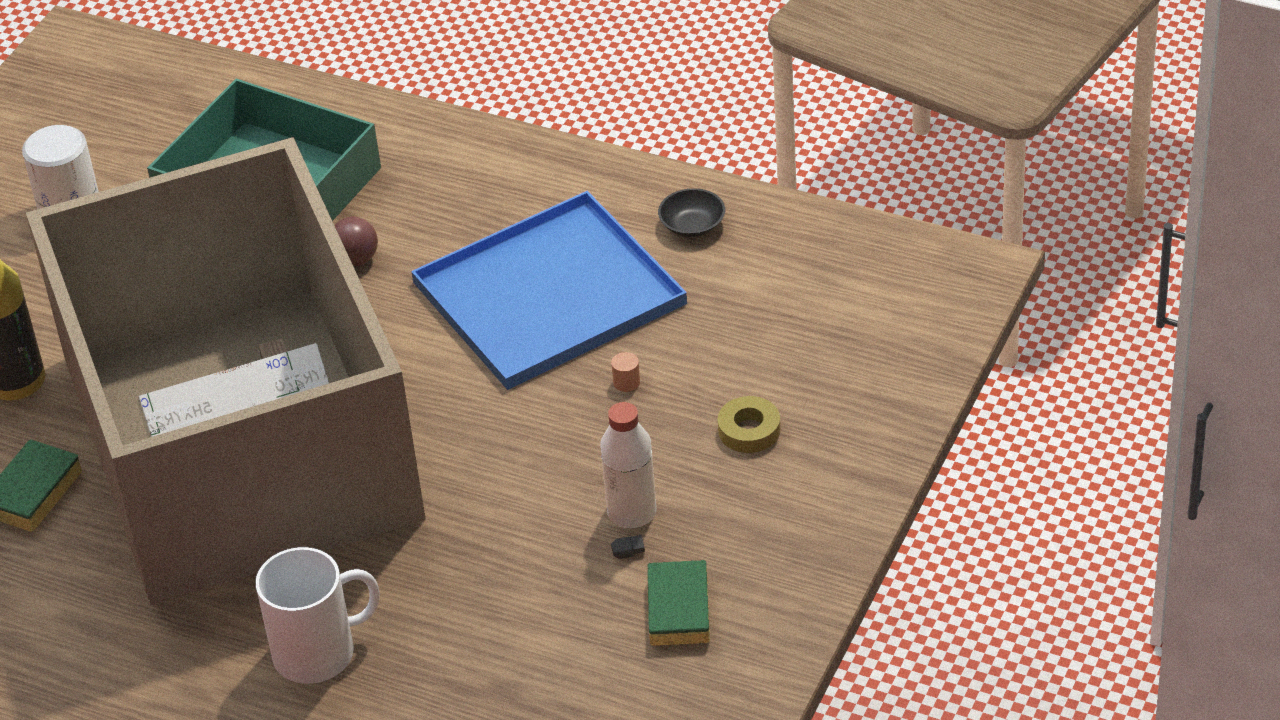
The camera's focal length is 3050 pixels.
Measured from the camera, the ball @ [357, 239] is 3.48 m away.
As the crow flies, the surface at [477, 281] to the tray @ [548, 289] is 0.08 m.
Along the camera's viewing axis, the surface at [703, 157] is 4.82 m out.
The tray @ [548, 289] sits 3.46 m from the camera.
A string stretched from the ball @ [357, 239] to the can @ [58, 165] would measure 0.36 m.
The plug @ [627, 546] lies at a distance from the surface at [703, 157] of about 1.74 m.
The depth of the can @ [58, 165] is 3.51 m.
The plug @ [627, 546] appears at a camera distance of 3.16 m.
